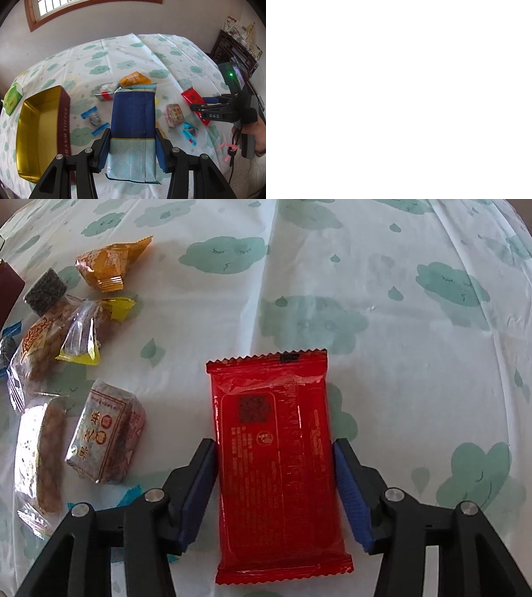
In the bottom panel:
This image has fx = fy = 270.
Quick one: is the red pack seen at (278,463) under 2.8 centimeters wide? (yes/no) -> No.
i need the depth for the red pack seen at (278,463)
[centimetres] Reply in plain English. -> About 10.8 centimeters.
